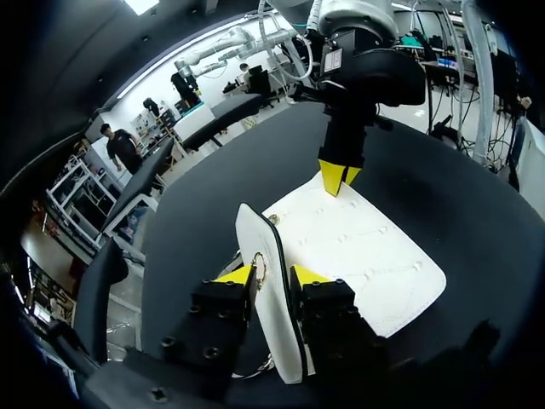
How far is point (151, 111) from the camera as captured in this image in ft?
10.264

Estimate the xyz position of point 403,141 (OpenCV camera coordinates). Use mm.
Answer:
(250, -115, 264)

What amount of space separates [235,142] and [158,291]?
1.693 ft

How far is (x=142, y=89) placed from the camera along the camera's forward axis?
10.306 ft

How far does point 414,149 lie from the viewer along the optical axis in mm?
239

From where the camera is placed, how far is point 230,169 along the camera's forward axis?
0.472m

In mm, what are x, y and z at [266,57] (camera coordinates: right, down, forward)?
(-173, -3915, 3726)

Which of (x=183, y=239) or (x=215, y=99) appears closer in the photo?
(x=183, y=239)

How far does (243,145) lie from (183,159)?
3.959 m

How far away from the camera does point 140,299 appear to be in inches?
53.78

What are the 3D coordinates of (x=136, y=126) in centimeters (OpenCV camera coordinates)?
(-372.7, -207.3, 357.6)

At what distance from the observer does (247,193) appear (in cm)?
35.7

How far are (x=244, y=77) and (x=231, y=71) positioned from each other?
0.961m

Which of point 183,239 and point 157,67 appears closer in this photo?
point 183,239

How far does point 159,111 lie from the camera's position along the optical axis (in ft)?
11.299

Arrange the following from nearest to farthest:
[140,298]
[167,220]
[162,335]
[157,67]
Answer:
[162,335], [167,220], [140,298], [157,67]

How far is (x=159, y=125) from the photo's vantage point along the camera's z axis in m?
3.676

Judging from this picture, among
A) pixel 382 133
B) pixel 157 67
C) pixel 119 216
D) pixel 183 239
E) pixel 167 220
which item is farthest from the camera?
pixel 157 67

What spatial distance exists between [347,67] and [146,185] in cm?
136.0

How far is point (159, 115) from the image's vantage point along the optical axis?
3431 mm

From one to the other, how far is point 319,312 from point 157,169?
167.5 cm

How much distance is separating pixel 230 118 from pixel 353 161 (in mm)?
1245

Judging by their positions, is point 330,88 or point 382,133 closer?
point 330,88
